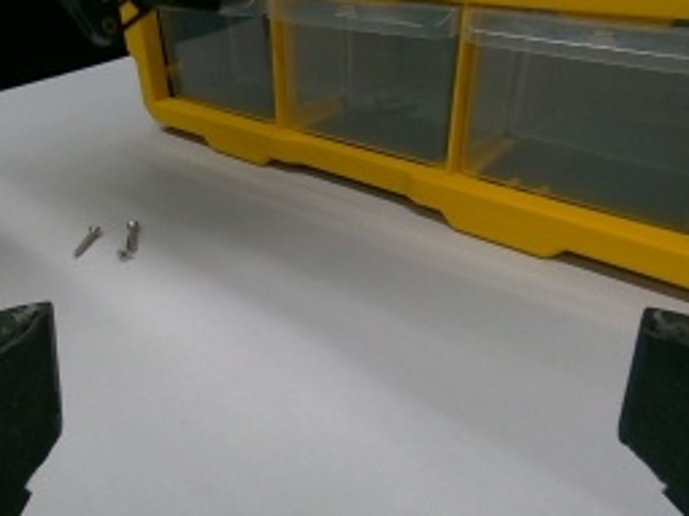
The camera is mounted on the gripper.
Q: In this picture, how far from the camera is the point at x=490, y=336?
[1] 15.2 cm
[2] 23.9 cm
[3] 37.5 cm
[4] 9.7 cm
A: [2]
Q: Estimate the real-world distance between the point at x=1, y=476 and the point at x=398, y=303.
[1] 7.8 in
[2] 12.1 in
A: [1]
